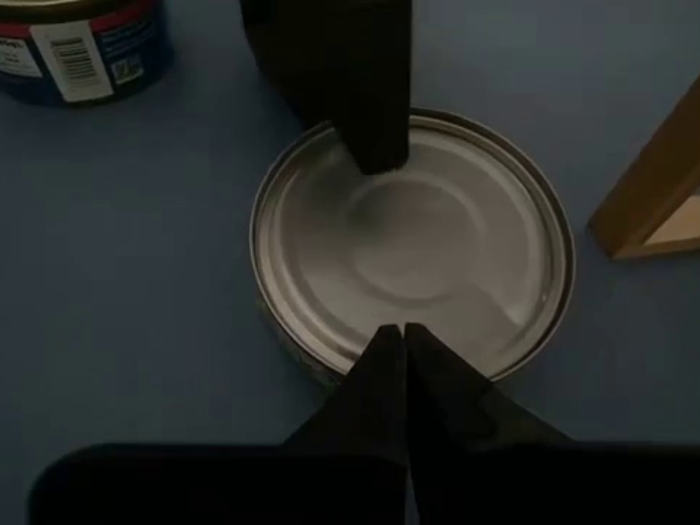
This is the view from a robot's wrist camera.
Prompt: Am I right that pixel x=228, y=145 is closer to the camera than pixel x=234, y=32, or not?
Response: Yes

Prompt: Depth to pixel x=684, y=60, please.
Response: 218 millimeters

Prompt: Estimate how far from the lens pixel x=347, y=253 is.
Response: 129 millimeters

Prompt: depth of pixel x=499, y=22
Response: 222 millimeters

